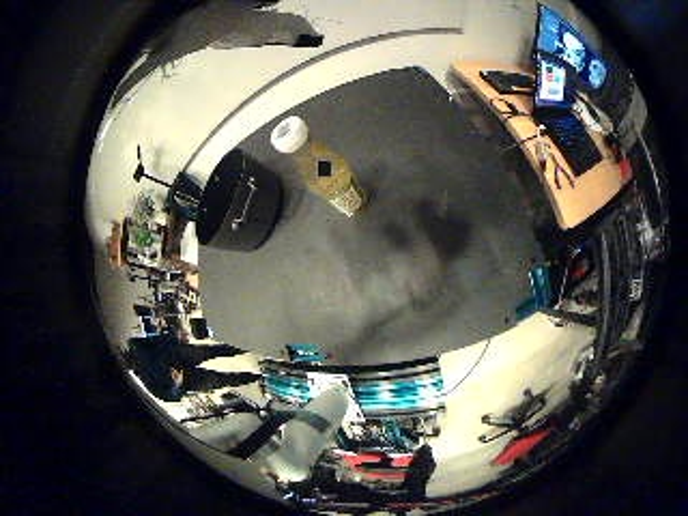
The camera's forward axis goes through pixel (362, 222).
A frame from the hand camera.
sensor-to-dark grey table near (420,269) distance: 11.4 inches
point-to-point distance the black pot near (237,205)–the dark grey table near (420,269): 15.5 inches
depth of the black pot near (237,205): 11.1 inches
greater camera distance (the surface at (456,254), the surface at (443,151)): The surface at (443,151)
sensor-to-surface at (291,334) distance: 12.0 inches
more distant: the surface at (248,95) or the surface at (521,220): The surface at (248,95)
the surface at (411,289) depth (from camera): 11.2 inches
